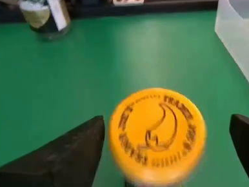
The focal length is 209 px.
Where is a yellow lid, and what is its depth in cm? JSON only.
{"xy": [157, 136], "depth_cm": 10.3}
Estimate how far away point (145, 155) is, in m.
0.10
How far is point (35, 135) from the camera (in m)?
0.21
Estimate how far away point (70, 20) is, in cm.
31.1
